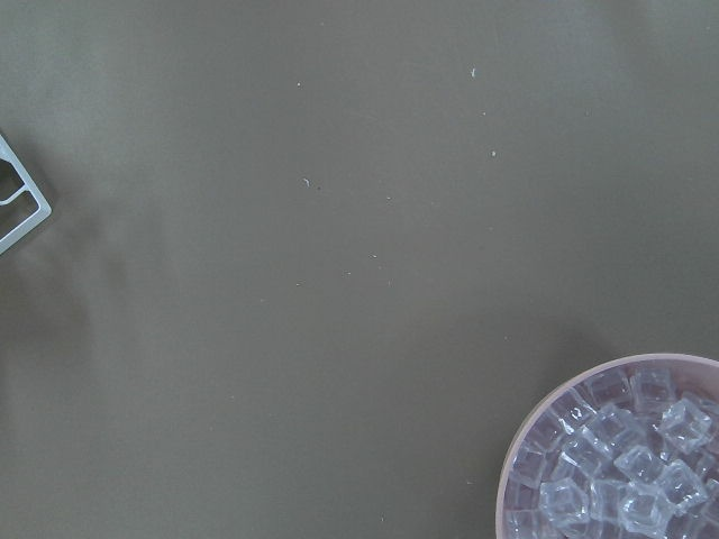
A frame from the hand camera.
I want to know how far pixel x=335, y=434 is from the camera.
about 40.8 centimetres
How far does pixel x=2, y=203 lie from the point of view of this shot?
about 44.8 centimetres
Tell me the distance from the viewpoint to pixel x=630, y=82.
about 42.1 centimetres
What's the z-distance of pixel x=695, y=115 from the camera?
about 41.3 centimetres
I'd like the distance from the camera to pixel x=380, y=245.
about 42.3 centimetres
